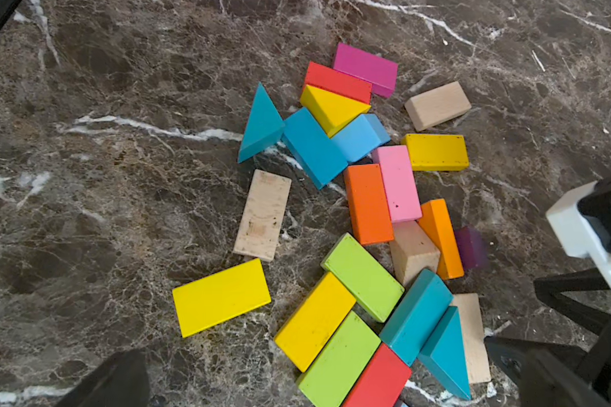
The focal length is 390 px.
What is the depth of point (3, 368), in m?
0.23
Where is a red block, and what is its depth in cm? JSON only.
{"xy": [368, 403], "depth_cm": 26.6}
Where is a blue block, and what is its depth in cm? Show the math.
Location: (441, 353)
Edge pixels: (419, 358), (464, 352)
Apparent size = sqrt((464 - 419)^2 + (358 - 352)^2) = 45 px
Physical size: about 3.3 cm
Depth = focal length * physical size / apparent size = 390 * 3.3 / 45 = 28.6 cm
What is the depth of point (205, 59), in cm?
32.9
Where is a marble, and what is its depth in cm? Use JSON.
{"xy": [62, 202], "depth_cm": 26.7}
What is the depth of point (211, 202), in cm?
29.3
